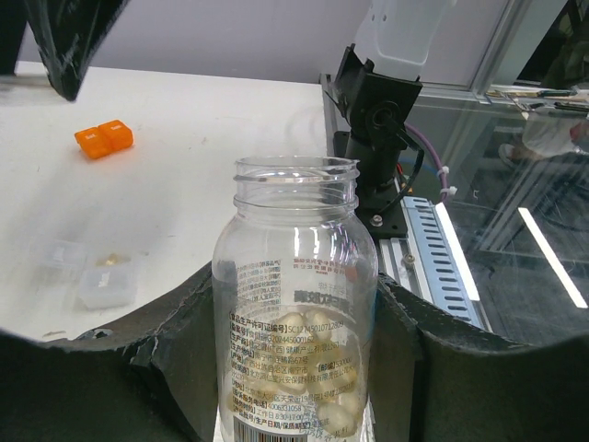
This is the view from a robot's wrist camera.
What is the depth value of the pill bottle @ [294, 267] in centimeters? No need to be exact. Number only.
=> 10
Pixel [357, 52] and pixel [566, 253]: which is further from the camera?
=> pixel [566, 253]
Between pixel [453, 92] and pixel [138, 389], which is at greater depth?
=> pixel [453, 92]
